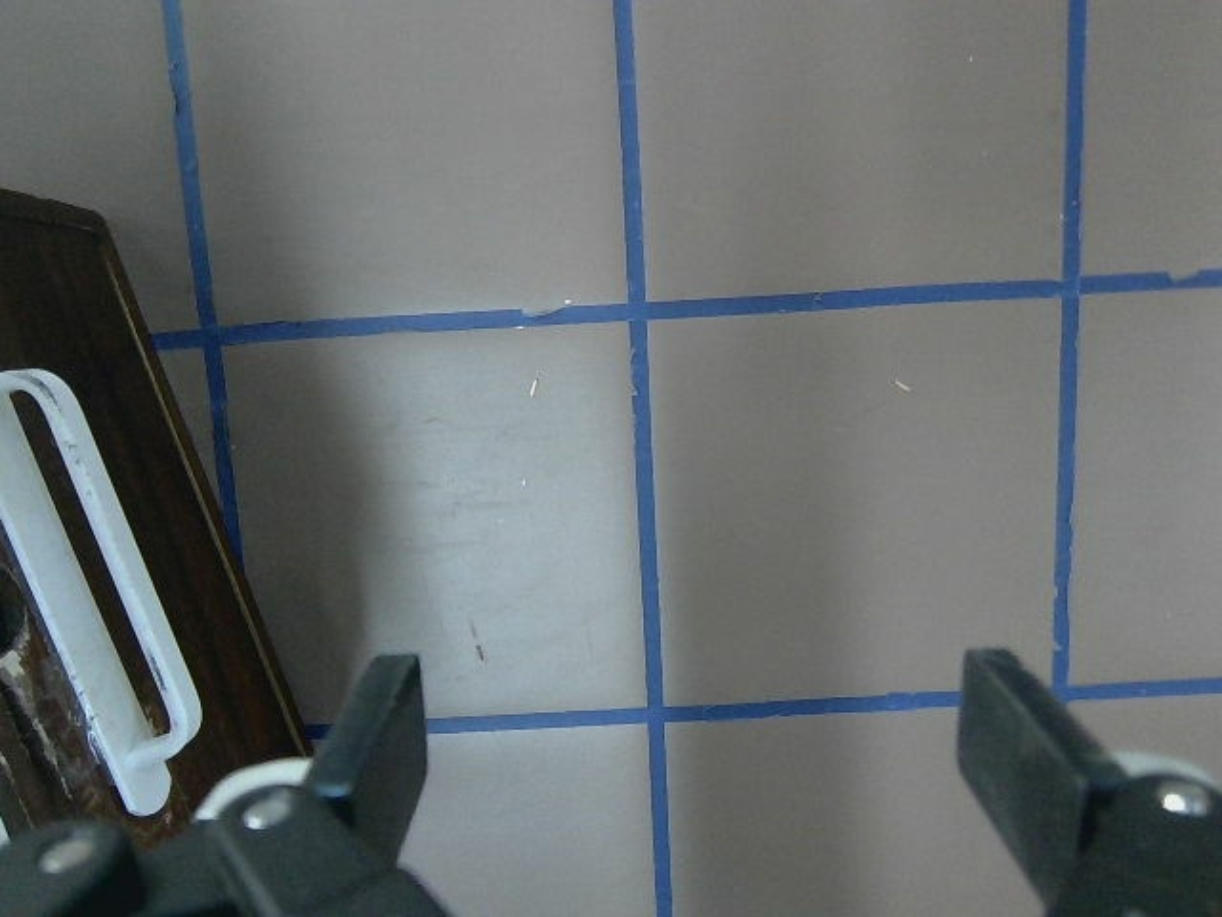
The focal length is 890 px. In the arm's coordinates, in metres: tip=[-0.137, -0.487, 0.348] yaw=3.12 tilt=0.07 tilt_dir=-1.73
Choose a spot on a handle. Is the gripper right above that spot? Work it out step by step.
Handle: pixel (134, 753)
Going straight down, the gripper lands at: (654, 442)
Error right in the image ≈ -0.213 m
Error up in the image ≈ -0.103 m
Image right, in the arm's axes = (cos(yaw), sin(yaw)) = (cos(3.12), sin(3.12)) = (-1.000, 0.022)
Image up, in the arm's axes = (-sin(yaw), cos(yaw)) = (-0.022, -1.000)
Move = error right · image right + error up · image up = -0.213 · (-1.000, 0.022) + (-0.103) · (-0.022, -1.000) = (0.215, 0.098) m
Goal = tip + move = (-0.137, -0.487) + (0.215, 0.098) = (0.078, -0.389) m
Distance to move = √(0.215² + 0.098²) = 0.236 m
Lined up (within 0.02 m)? 0.236 ≥ 0.02, so no
